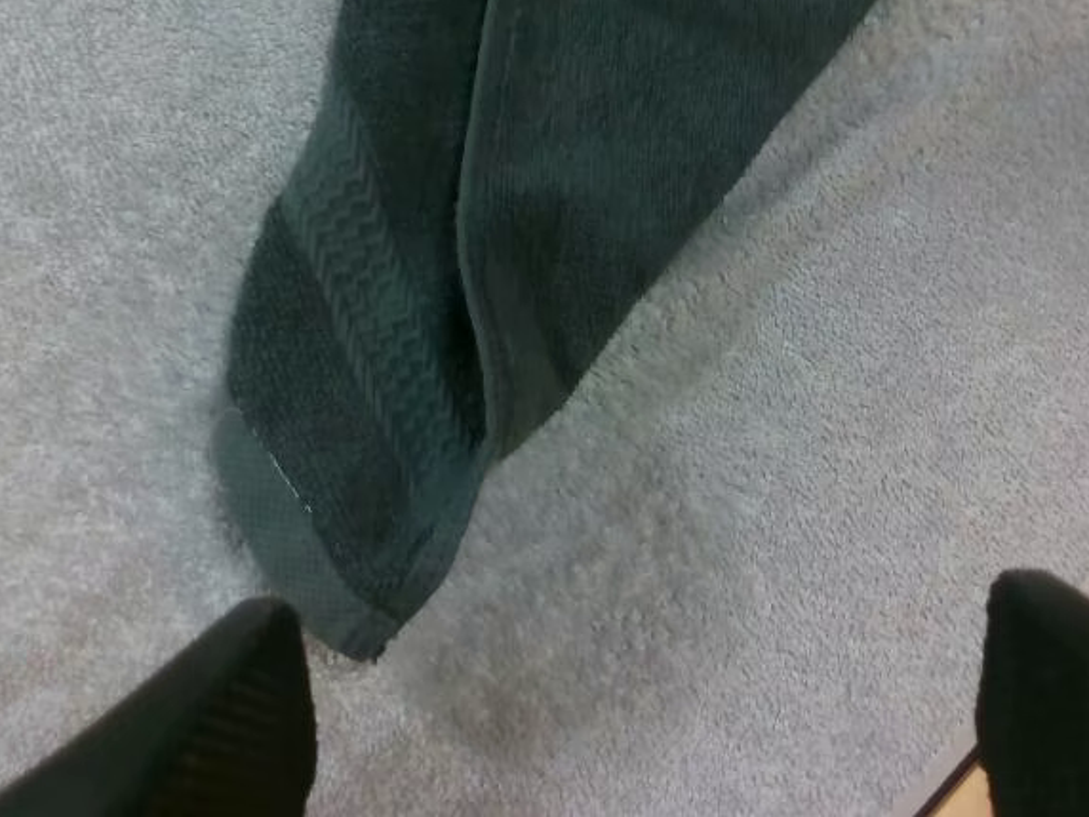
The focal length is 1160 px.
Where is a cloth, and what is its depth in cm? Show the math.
Position in the image: (551, 94)
Edges: (332, 55), (644, 287)
Span in pixels = sqrt((644 - 332)^2 + (287 - 55)^2) = 389 px
Actual span: about 10.9 cm
Depth = focal length * actual span / span in pixels = 1160 * 10.9 / 389 = 32.5 cm
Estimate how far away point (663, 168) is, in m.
0.34
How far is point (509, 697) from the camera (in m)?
0.30
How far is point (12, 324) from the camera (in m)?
0.31
